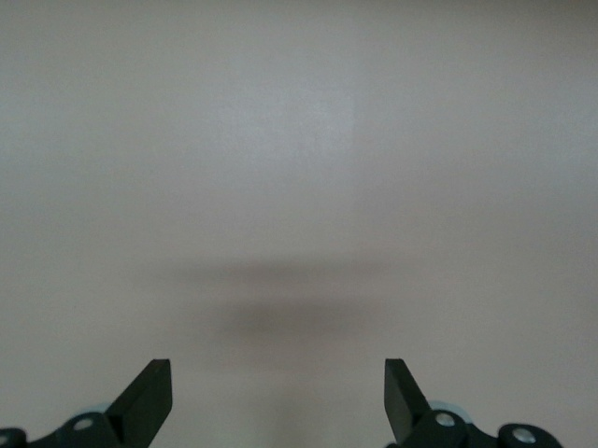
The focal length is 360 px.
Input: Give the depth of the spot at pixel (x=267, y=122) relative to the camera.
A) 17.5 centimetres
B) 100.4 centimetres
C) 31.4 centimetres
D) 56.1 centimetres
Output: D)
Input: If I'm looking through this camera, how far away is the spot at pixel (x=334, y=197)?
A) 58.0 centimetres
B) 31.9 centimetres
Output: A)
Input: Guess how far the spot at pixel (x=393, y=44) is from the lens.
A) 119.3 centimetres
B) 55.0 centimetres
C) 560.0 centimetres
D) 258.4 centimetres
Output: B)
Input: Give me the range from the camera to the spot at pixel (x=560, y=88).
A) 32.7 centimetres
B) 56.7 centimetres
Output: B)
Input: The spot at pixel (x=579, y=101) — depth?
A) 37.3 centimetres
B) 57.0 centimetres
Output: B)
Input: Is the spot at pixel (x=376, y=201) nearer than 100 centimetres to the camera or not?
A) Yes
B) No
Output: A)
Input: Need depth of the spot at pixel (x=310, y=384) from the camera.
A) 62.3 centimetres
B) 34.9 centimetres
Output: A)
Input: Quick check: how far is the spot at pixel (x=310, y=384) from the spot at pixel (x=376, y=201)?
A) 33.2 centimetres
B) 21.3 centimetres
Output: A)
